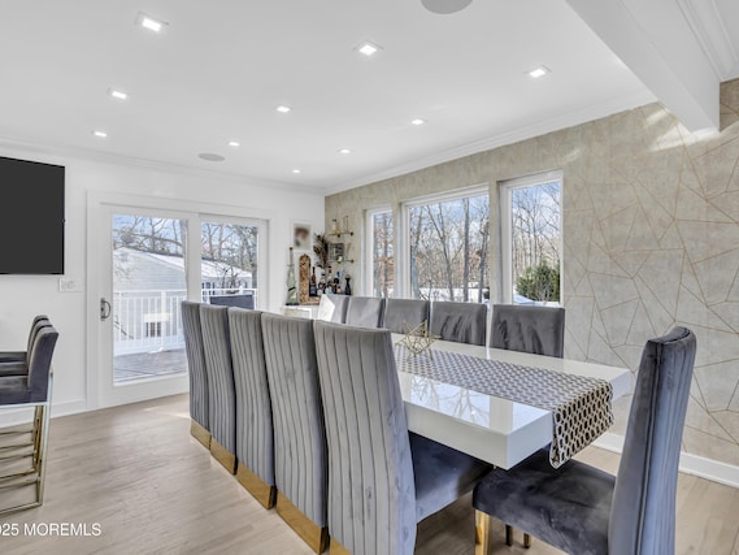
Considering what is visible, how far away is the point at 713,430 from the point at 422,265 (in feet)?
9.04

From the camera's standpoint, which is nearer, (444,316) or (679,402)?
(679,402)

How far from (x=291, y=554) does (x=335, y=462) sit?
1.83 feet

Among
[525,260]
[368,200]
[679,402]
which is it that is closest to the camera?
[679,402]

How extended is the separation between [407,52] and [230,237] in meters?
3.34

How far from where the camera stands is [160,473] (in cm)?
258

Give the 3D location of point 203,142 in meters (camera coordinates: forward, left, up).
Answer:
(3.63, 1.47, 1.20)

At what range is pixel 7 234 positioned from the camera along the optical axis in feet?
11.6

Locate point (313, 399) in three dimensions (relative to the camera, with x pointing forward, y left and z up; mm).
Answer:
(1705, 233, -513)

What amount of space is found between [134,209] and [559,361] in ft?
13.6

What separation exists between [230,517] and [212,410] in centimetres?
84

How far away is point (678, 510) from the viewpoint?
6.76 feet

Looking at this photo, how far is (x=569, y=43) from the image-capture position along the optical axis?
2062 millimetres

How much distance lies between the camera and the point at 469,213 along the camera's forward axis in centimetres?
393

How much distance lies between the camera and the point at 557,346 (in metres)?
2.24

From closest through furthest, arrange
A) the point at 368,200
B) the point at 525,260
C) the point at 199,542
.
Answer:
the point at 199,542
the point at 525,260
the point at 368,200

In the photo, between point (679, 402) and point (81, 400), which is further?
point (81, 400)

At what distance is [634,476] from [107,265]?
14.6 ft

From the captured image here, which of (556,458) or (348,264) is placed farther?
(348,264)

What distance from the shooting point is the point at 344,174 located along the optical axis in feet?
15.9

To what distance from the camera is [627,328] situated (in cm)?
271

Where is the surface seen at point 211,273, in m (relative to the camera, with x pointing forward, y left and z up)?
(4.69, 1.81, 0.05)

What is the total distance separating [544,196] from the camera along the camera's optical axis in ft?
10.8
